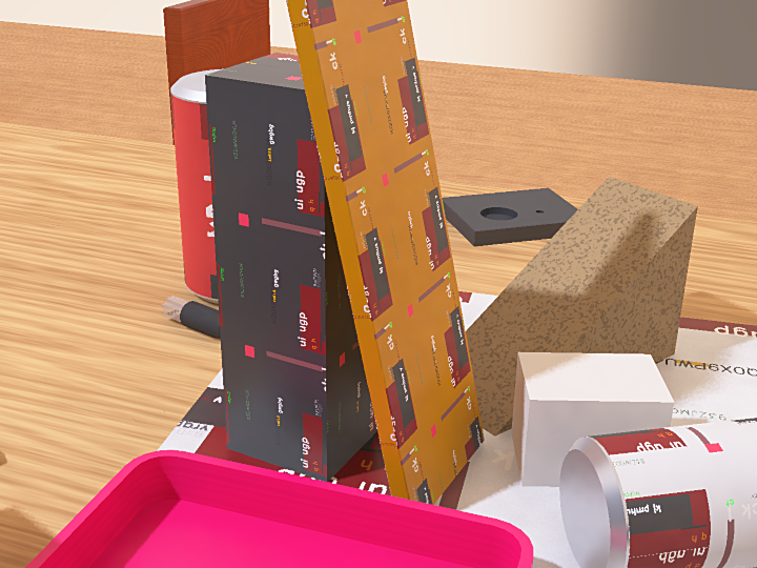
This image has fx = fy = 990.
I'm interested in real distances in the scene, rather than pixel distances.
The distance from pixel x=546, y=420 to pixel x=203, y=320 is 20.7 cm.
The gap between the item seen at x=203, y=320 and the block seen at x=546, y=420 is 16.6 cm.
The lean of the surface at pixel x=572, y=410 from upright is 0 degrees.
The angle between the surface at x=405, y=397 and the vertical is 13 degrees.
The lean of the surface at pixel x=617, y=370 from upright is 90 degrees.
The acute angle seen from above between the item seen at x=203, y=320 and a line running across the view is 36 degrees.
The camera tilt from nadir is 65 degrees.
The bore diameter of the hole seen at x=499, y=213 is 2.6 cm.
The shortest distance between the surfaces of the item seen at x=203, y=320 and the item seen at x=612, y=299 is 10.8 cm.
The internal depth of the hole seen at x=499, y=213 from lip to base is 0.5 cm.
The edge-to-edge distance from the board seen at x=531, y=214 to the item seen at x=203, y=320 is 19.0 cm.
